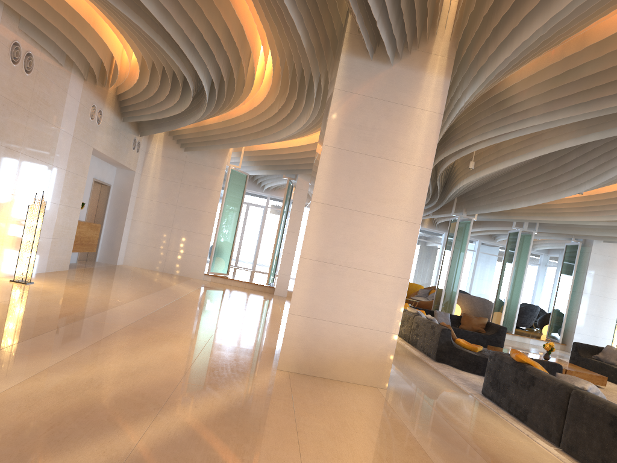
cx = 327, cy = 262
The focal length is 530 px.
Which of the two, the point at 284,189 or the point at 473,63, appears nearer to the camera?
the point at 473,63

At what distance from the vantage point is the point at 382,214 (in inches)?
232

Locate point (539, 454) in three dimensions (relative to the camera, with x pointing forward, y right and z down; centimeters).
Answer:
(461, 183, 166)

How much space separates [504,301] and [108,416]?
48.5ft

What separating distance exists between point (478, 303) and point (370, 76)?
14259 millimetres

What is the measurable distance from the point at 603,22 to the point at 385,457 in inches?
182

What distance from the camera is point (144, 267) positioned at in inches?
600

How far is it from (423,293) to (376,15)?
15.5 m

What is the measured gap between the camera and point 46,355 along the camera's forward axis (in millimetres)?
4575

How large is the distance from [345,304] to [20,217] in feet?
19.5

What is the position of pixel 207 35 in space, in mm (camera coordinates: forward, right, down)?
(6691, -1496, -2842)

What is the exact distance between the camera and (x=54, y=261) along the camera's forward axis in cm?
1032

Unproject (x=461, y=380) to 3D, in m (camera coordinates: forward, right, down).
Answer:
(7.40, 1.86, 1.64)

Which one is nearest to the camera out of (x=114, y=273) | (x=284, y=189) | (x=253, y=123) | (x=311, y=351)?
(x=311, y=351)

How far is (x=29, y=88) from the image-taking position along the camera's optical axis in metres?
8.07

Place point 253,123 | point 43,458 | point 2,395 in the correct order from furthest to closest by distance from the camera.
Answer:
1. point 253,123
2. point 2,395
3. point 43,458

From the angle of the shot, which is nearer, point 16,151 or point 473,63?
point 473,63

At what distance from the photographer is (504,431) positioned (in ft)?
17.0

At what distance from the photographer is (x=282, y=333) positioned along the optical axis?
20.0ft

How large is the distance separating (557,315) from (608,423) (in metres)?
13.9

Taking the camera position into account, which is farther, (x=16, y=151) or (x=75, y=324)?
(x=16, y=151)

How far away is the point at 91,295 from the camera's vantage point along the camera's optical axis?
8.42 m

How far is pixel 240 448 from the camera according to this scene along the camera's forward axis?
133 inches
